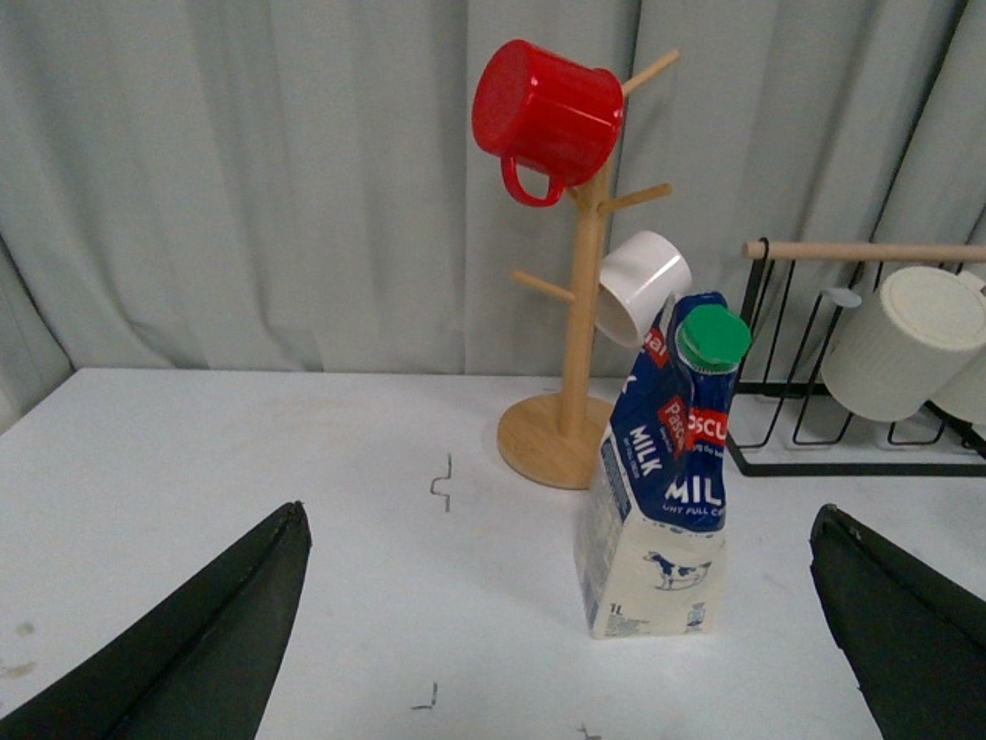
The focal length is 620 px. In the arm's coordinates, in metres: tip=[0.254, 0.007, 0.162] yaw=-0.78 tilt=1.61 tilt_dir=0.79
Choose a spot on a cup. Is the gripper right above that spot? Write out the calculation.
Cup: pixel (546, 111)
Going straight down, the gripper lands: below the image
Error right in the image ≈ 0.020 m
Error up in the image ≈ 0.300 m
Image right, in the arm's axes = (cos(yaw), sin(yaw)) = (cos(-0.78), sin(-0.78)) = (0.711, -0.703)
Image up, in the arm's axes = (-sin(yaw), cos(yaw)) = (0.703, 0.711)
Move = error right * image right + error up * image up = 0.020 * (0.711, -0.703) + 0.300 * (0.703, 0.711) = (0.225, 0.199) m
Goal = tip + move = (0.254, 0.007) + (0.225, 0.199) = (0.479, 0.206) m
Distance to move = sqrt(0.225^2 + 0.199^2) = 0.300 m
Lined up (within 0.02 m)? 0.300 >= 0.02, so no
